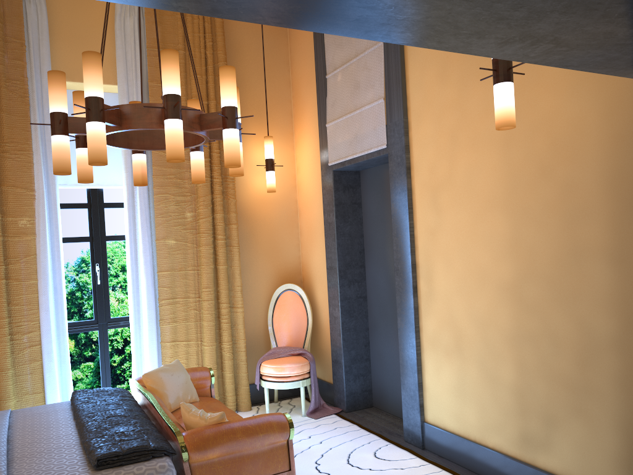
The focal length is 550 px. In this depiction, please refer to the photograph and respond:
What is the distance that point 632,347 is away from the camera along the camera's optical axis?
2.54 metres

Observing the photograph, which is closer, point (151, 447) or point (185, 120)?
point (151, 447)

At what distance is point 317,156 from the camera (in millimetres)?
5177

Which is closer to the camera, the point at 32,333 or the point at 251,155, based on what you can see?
the point at 32,333

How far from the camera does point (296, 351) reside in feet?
16.3

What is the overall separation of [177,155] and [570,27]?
5.74 ft

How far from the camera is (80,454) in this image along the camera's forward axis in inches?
105

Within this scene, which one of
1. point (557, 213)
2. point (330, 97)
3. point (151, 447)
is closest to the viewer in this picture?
point (151, 447)

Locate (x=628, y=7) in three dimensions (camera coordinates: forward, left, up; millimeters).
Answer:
(1508, -858, 664)

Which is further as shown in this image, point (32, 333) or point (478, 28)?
point (32, 333)

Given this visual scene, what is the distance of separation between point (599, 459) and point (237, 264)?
10.8 feet

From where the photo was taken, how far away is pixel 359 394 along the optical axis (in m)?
4.94

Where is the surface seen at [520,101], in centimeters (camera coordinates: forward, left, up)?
(304, -113, 82)

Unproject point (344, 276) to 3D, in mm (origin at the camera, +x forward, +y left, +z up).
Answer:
(4898, -251, -242)

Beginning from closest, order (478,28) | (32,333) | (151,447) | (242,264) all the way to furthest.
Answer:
(478,28) < (151,447) < (32,333) < (242,264)

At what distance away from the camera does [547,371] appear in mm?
2971

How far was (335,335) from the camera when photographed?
16.3 ft

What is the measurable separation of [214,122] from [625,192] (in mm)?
2065

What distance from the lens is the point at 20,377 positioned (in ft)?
14.1

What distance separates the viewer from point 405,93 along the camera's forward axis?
3925mm

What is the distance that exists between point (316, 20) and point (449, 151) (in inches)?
89.1

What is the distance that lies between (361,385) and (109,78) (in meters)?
3.51

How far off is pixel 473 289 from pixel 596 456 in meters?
1.13
